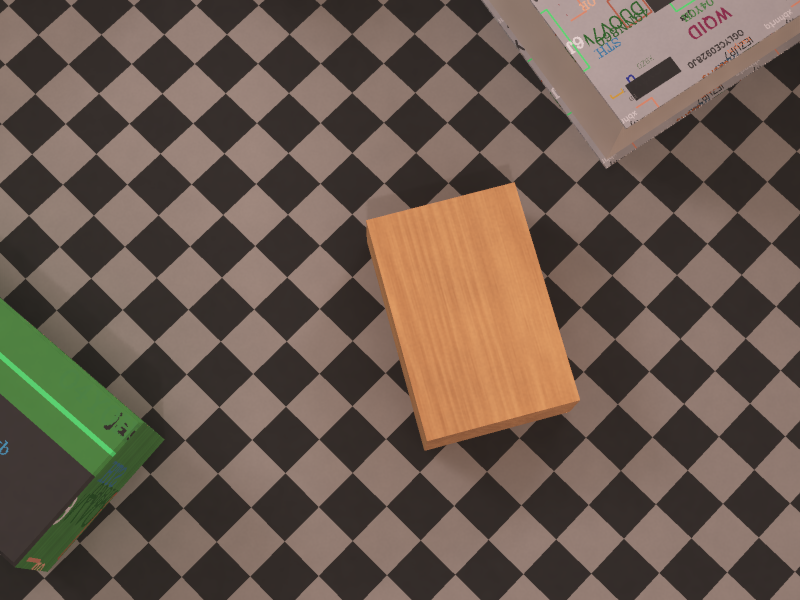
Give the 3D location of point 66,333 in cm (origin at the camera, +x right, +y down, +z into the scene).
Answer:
(-9.2, 0.9, 38.4)

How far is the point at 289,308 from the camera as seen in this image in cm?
38.6

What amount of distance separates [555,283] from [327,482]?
3.31 inches

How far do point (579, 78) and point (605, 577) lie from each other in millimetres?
134

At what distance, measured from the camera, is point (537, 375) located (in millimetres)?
361

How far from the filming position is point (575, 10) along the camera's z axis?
0.371m

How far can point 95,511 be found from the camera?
0.366 metres

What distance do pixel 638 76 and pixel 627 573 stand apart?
0.132 metres

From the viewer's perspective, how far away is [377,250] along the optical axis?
368mm

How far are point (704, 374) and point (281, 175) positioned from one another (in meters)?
0.131

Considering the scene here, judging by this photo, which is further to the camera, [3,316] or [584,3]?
[584,3]

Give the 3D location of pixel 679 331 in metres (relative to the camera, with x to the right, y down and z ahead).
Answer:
(0.078, 0.009, 0.386)

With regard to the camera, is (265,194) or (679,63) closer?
(679,63)

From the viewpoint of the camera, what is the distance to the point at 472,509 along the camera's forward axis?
374 millimetres

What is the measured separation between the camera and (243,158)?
396 millimetres

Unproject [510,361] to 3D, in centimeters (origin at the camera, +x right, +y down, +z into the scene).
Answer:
(2.9, 1.6, 36.2)

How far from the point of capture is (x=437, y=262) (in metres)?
0.368

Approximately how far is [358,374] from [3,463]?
9.7 centimetres

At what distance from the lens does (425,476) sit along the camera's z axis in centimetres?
37.6

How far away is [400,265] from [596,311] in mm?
59
